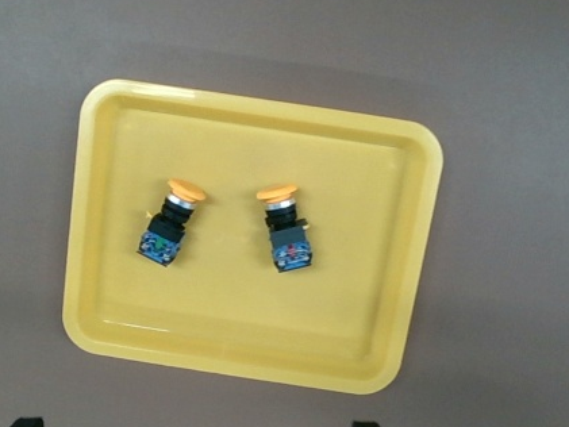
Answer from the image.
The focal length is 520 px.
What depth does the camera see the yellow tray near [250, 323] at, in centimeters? It's 52.5 cm away.
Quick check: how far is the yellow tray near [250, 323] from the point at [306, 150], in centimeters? approx 18.1 cm
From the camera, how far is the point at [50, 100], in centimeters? 49.3 cm from the camera.
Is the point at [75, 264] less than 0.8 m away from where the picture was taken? Yes.
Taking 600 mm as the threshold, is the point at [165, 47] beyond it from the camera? No.
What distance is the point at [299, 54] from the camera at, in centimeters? Depth: 49.9 cm.
